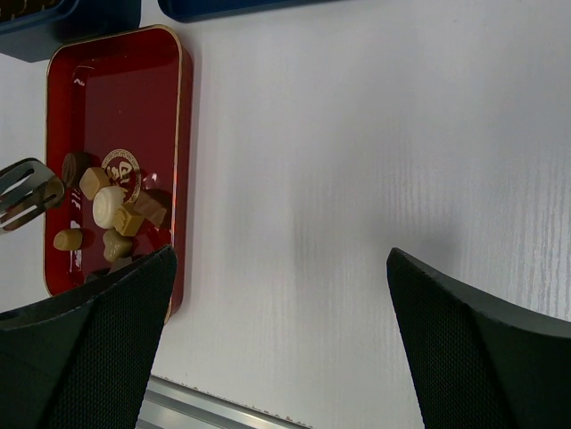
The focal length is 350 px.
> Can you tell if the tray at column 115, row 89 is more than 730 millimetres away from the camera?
No
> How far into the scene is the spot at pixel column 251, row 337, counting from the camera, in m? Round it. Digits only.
0.26
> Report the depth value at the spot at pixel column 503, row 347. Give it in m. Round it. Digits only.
0.07
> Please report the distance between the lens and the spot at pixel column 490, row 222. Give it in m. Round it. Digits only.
0.19
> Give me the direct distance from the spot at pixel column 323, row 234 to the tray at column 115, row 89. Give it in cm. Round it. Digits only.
23
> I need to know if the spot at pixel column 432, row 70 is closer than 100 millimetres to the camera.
No
